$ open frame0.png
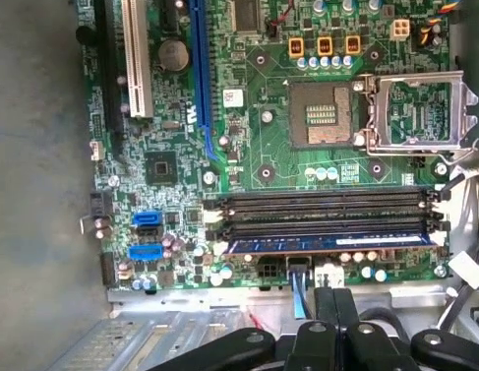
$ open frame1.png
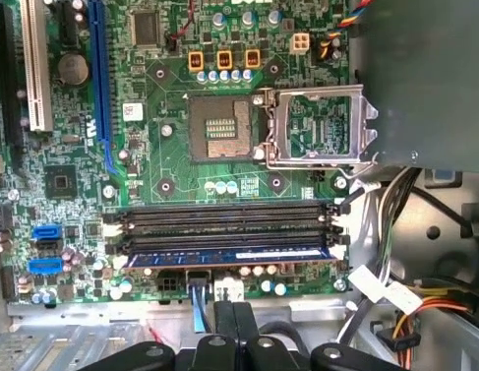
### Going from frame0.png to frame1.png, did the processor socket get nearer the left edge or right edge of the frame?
left edge

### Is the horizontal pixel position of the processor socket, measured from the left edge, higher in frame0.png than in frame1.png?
yes

